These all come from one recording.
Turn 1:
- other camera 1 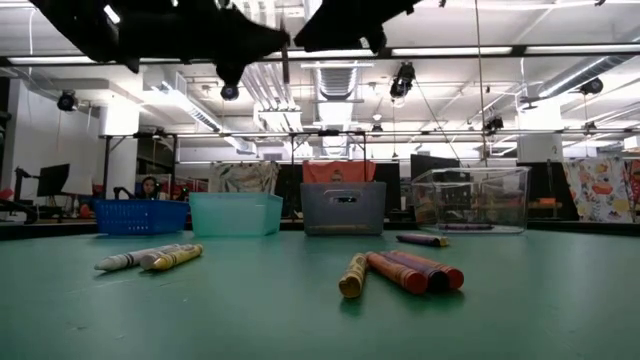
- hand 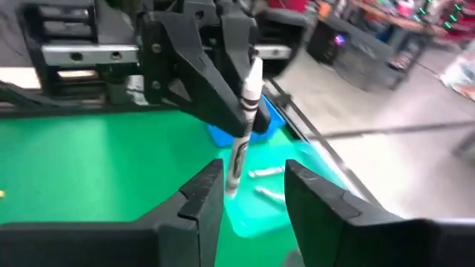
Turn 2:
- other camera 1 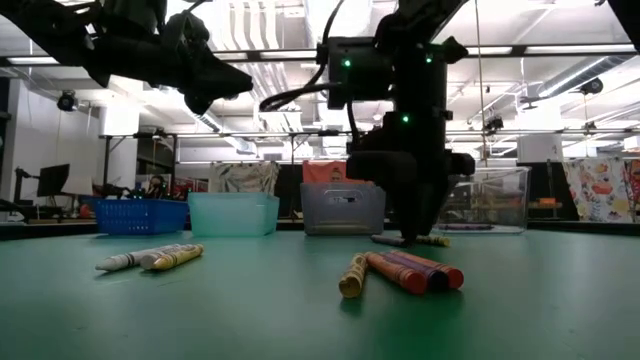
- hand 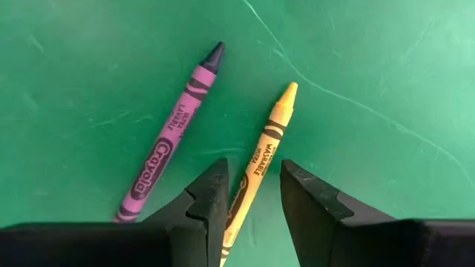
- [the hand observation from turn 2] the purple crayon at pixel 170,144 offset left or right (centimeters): 3.8 left
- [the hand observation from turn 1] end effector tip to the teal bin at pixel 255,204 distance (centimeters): 30.9
